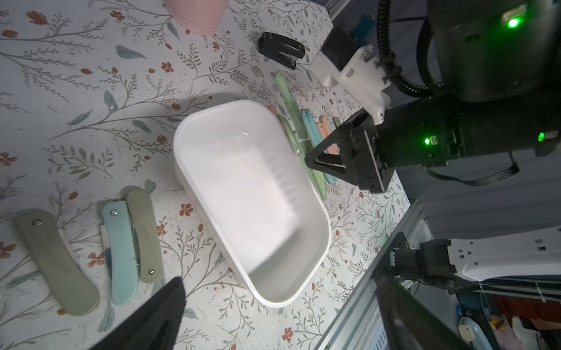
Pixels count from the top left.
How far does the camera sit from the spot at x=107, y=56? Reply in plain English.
In this image, the depth of the spot at x=107, y=56 is roughly 25.1cm.
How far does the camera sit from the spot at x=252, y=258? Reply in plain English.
In this image, the depth of the spot at x=252, y=258 is roughly 29.0cm.
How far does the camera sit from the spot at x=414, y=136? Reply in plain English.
In this image, the depth of the spot at x=414, y=136 is roughly 17.3cm.
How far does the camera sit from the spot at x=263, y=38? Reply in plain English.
In this image, the depth of the spot at x=263, y=38 is roughly 41.0cm.
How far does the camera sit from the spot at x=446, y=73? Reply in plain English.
In this image, the depth of the spot at x=446, y=73 is roughly 12.7cm.
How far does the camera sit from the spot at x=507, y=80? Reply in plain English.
In this image, the depth of the spot at x=507, y=80 is roughly 10.8cm.
